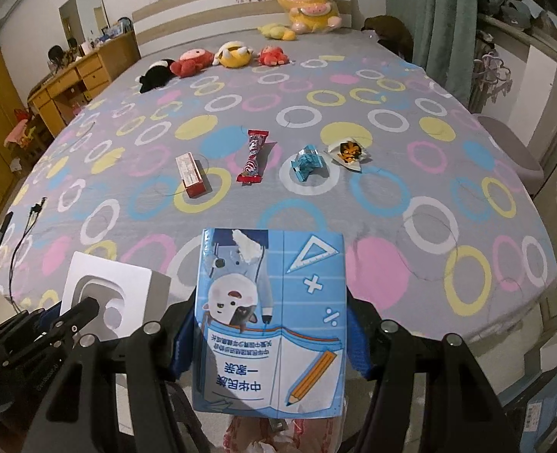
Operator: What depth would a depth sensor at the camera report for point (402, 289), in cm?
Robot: 26.0 cm
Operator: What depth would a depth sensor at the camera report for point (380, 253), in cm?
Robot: 29.2 cm
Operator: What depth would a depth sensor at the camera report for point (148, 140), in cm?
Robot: 51.1 cm
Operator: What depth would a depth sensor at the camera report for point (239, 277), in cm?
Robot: 9.0 cm
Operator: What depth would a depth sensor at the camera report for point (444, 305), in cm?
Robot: 23.9 cm
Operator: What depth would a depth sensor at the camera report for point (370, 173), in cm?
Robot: 37.8 cm
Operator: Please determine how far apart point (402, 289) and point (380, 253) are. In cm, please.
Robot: 5.7 cm
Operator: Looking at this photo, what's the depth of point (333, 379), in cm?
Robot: 7.7 cm
